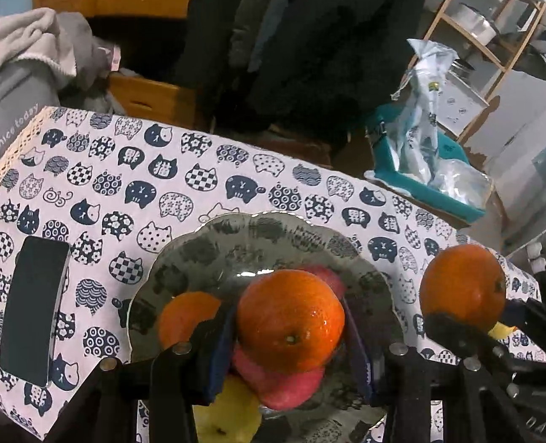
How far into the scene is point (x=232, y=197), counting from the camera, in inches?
12.2 inches
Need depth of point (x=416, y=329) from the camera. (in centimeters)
26.1 centimeters
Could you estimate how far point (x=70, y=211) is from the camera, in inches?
9.4 inches
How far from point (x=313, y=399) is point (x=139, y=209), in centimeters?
28.0 centimeters
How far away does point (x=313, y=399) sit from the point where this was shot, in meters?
0.209 meters
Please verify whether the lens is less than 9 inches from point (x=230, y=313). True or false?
true
